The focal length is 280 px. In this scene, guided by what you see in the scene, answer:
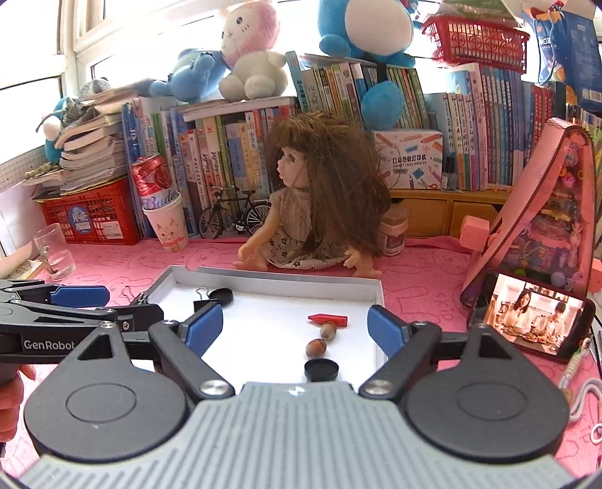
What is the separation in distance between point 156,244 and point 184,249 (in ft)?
0.26

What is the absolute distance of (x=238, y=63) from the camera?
0.47 m

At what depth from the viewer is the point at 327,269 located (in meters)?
0.41

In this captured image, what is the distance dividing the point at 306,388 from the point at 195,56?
0.62 m

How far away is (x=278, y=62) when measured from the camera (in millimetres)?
438

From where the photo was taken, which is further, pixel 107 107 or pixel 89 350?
pixel 107 107

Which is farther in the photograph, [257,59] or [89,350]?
[257,59]

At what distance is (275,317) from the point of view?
331mm

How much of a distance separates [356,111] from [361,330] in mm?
354

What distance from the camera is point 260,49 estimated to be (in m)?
0.45

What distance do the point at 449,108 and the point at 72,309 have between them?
0.52m

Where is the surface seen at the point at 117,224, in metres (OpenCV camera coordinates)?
(-0.401, -0.033, 0.530)

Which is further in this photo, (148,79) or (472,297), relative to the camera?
(148,79)

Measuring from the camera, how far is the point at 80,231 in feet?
1.86

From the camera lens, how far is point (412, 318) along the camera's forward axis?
0.31 m

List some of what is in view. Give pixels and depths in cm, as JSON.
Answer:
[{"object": "phone", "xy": [531, 320], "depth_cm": 22.5}, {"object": "red crayon", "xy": [327, 319], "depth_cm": 31.1}]

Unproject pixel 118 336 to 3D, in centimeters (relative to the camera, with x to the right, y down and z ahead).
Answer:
(-5.6, 3.0, 7.1)

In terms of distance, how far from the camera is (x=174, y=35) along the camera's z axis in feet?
1.77
